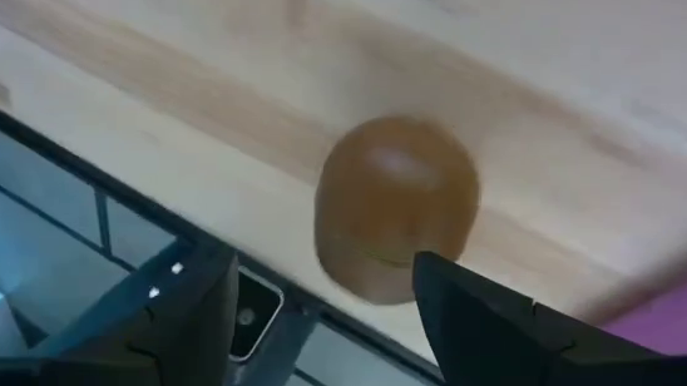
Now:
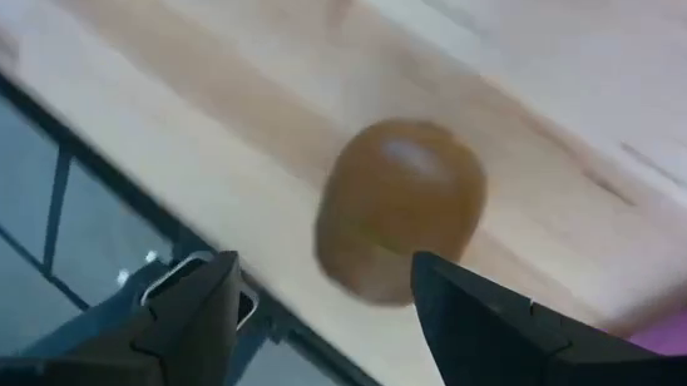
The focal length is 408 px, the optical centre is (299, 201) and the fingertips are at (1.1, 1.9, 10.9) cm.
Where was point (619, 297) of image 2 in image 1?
[639, 257]
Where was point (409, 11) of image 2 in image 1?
out of view
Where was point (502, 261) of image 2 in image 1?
[512, 232]
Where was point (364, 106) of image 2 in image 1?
[350, 104]
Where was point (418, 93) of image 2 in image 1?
[399, 83]
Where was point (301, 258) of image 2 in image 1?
[308, 252]
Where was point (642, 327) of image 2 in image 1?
[665, 289]
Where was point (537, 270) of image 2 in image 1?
[549, 238]
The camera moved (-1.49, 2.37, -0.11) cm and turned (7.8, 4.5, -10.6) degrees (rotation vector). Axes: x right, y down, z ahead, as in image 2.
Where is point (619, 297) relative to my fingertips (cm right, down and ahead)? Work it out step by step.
Match in image 1: (639, 257)
Lens distortion: small
Without the rotation = (639, 257) rotated by (-7.8, -4.5, 10.6) degrees = (579, 368)
Parallax in y = 368 - 297 = 71 px
Pixels from centre = 368 - 201 = 167 px
Depth = (focal length * move down - pixels from centre * move ahead) / parallax = (408 * 2.37 - 167 * (-0.11)) / 71 = (966.96 - (-18.37)) / 71 = 985.33 / 71 = 13.9 cm
Right of the camera ≈ 11.1 cm
Down from the camera ≈ 3.3 cm
From the fingertips = (right, down, depth) - fingertips = (11.1, 3.3, 13.9) - (1.1, 1.9, 10.9) = (10.0, 1.4, 3.0) cm
Would the fingertips close on that exact spot? no
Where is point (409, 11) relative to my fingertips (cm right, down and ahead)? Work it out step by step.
Match in image 1: out of view, so can't triangulate
Depth ≈ 13.9 cm
Right of the camera = (x - centre x) * depth / focal length = (409 - 299) * 13.9 / 408 = 3.7 cm
Down from the camera = (y - centre y) * depth / focal length = (11 - 201) * 13.9 / 408 = -6.5 cm
From the fingertips = (right, down, depth) - fingertips = (3.7, -6.5, 13.9) - (1.1, 1.9, 10.9) = (2.6, -8.4, 3.0) cm
Would the fingertips close on that exact spot? no
